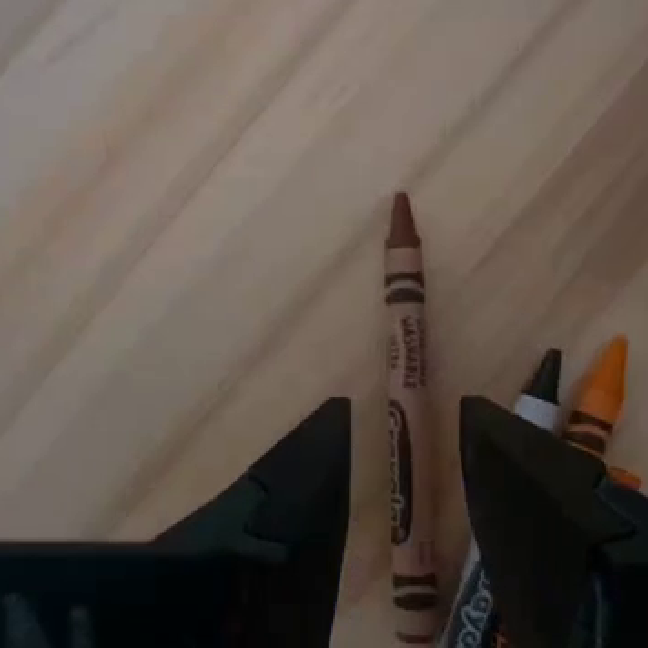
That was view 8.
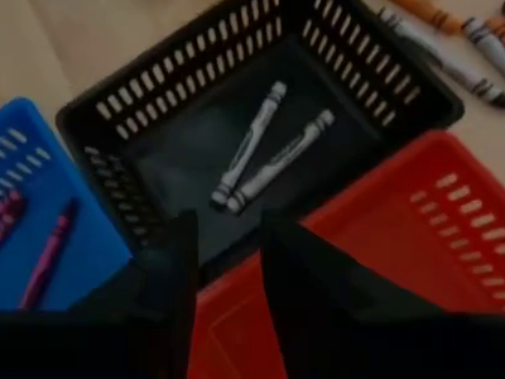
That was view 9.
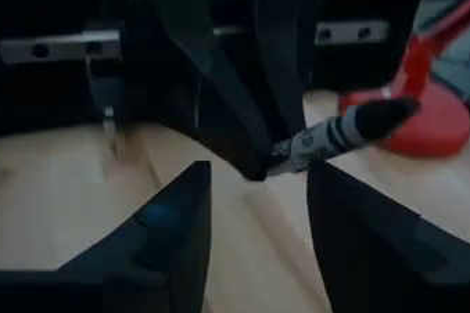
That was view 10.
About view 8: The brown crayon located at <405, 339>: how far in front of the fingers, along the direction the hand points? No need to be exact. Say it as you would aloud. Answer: Two centimetres
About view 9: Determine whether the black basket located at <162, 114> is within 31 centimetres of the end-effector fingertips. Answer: Yes
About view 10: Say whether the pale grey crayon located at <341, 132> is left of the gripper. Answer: No
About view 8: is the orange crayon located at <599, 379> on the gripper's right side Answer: Yes
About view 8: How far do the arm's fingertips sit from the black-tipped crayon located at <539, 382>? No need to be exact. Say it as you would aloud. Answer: Three centimetres
